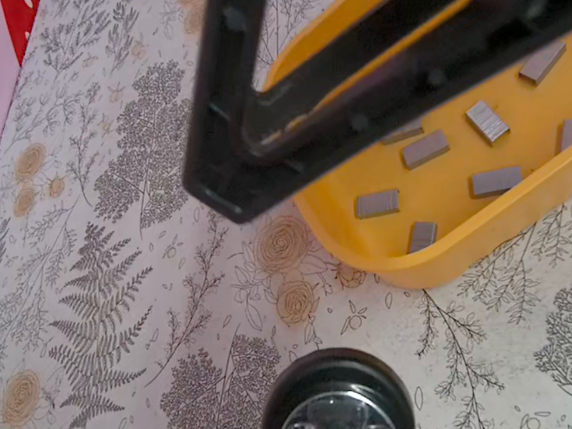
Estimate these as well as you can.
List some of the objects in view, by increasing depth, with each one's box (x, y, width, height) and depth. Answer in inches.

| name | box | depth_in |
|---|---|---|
| small gray block | [471, 166, 52, 32] | 11.6 |
| small gray block | [355, 188, 44, 31] | 12.7 |

